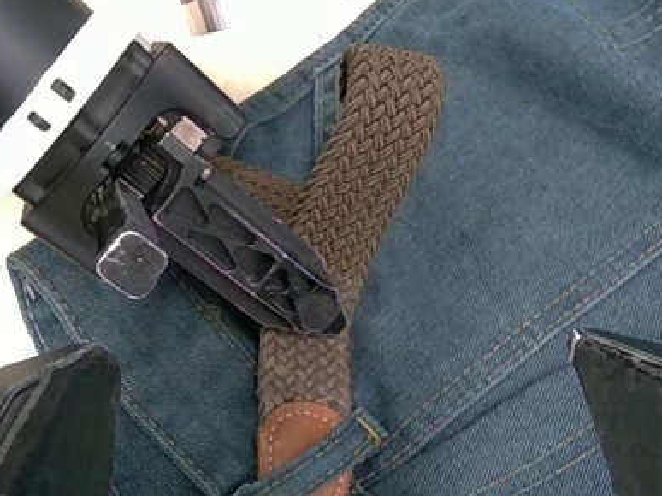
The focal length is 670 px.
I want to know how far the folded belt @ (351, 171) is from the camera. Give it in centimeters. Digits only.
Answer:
21.8
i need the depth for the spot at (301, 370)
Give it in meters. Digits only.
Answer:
0.200
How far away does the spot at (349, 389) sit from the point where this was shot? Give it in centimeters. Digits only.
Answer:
20.4
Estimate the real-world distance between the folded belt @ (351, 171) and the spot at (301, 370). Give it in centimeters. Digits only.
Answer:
6.5
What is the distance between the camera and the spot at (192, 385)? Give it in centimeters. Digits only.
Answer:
21.4
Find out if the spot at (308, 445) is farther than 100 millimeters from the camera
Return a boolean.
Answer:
True
